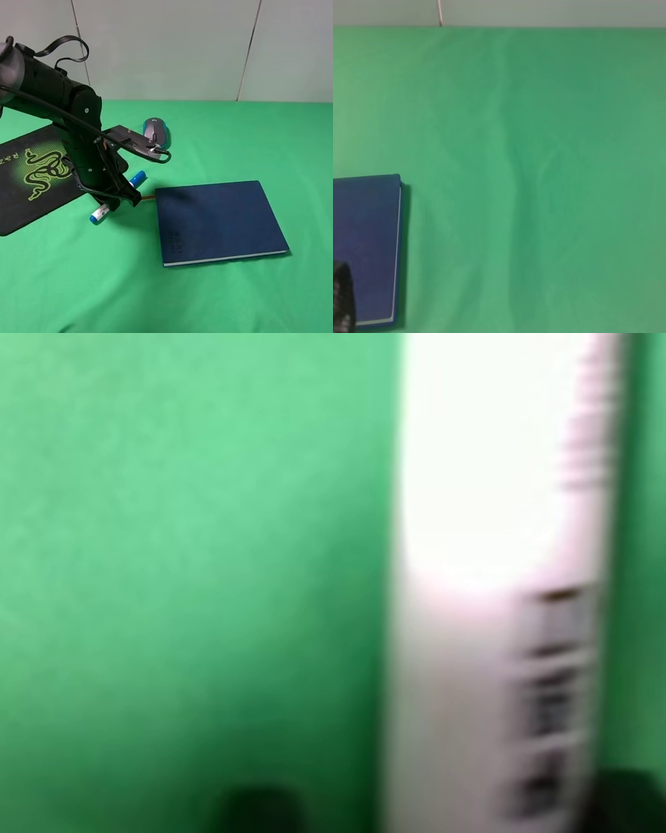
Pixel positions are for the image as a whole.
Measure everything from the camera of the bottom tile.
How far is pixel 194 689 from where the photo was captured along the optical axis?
0.382ft

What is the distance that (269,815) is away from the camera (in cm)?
11.4

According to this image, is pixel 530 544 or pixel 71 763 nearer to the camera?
pixel 530 544

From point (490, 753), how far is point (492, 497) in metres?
0.019

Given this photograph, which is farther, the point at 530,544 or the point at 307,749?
the point at 307,749

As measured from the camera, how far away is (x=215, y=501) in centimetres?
11.1

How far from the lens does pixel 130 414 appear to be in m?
0.108

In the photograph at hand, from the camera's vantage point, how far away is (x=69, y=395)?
10.8cm

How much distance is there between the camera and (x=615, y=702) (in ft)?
0.384

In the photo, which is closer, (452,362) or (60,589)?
(452,362)

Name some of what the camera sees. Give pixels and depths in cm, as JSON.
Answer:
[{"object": "pen", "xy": [526, 557], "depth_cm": 9.6}]

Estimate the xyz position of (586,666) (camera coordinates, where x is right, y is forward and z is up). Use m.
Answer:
(0.018, 0.102, -0.006)

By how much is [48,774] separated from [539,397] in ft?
0.175

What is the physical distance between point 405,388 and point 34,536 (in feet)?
0.107

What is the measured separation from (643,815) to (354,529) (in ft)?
0.104

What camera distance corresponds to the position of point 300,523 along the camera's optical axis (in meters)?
0.112

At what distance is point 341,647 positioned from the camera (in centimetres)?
11.5

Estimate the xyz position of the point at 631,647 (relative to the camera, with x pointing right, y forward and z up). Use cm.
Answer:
(2.4, 11.5, -0.5)
